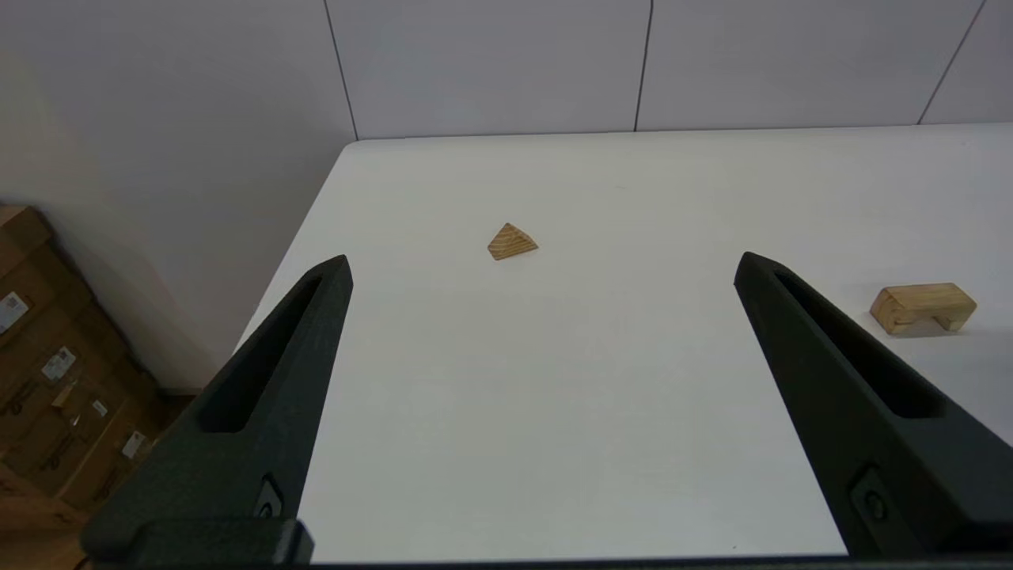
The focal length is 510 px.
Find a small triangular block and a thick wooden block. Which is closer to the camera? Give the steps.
Small triangular block: at (511, 242), depth ≈ 52.9 cm
Thick wooden block: at (908, 303), depth ≈ 40.8 cm
Compare the depths: 40.8 < 52.9
Closer: thick wooden block
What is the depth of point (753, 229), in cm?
54.7
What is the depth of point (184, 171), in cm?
77.5
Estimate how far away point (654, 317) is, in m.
0.451
